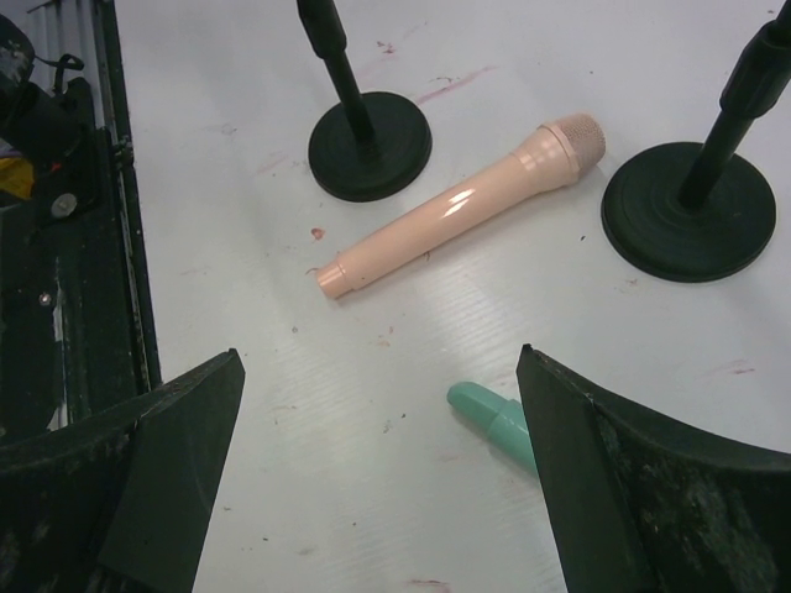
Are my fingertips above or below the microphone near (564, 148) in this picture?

In the picture, the fingertips are below the microphone near (564, 148).

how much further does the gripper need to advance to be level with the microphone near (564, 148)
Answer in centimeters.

Estimated 21.8 centimeters.

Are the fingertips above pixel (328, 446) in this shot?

Yes.

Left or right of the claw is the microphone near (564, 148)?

Right, no doubt.

